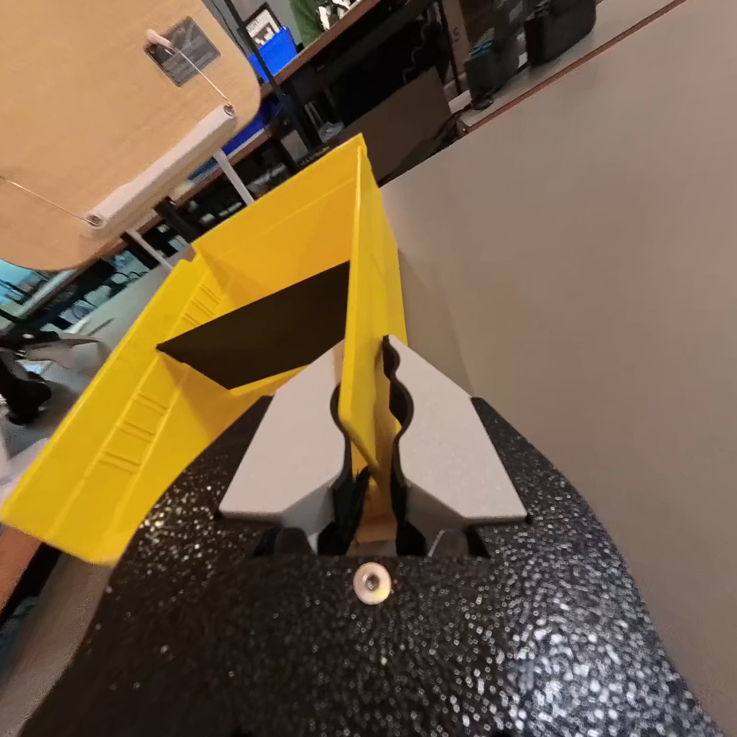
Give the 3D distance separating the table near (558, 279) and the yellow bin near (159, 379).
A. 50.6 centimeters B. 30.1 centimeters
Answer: B
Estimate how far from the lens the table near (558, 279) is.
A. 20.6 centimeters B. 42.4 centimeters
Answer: A
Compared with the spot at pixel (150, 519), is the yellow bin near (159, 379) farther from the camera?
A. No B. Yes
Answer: B
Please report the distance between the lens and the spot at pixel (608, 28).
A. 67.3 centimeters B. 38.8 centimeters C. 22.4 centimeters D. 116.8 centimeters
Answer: B
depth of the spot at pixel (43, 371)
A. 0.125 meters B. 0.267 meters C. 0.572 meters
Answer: C
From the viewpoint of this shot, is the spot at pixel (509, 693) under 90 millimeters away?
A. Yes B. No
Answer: A
